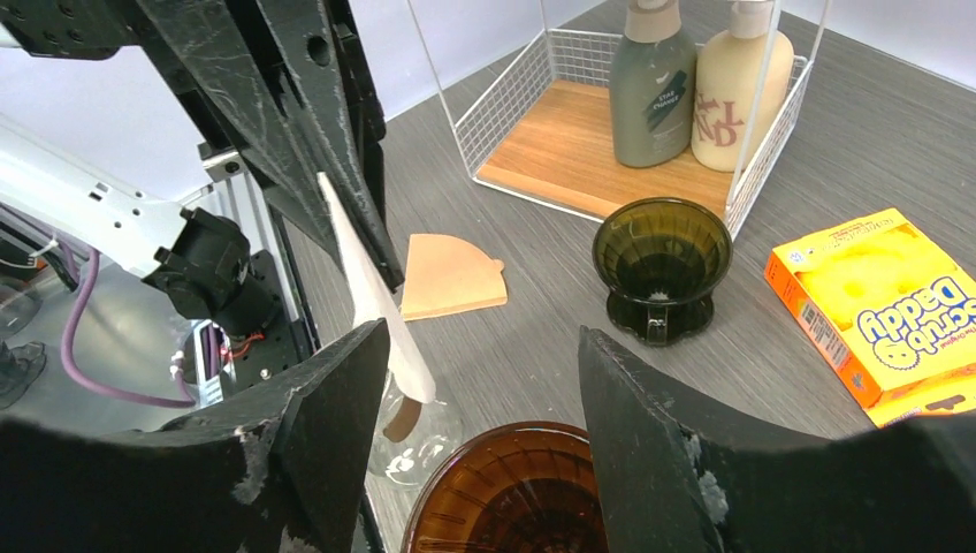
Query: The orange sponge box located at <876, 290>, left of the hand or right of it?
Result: Right.
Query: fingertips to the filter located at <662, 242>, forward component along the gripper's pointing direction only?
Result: 221 millimetres.
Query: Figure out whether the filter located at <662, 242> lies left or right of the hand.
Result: Right.
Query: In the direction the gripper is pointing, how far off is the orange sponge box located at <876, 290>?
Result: 147 millimetres.
